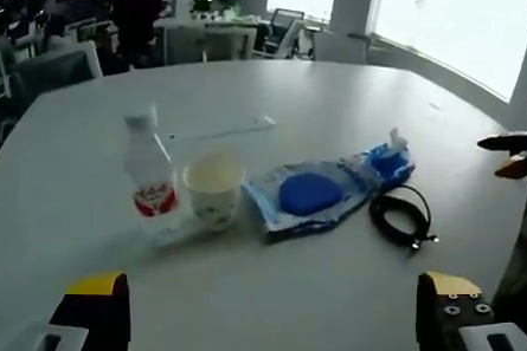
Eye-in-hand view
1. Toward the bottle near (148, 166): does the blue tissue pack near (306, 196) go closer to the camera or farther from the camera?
closer
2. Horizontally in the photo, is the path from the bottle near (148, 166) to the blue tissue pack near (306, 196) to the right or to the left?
right
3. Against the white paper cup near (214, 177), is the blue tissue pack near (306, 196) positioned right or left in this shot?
right
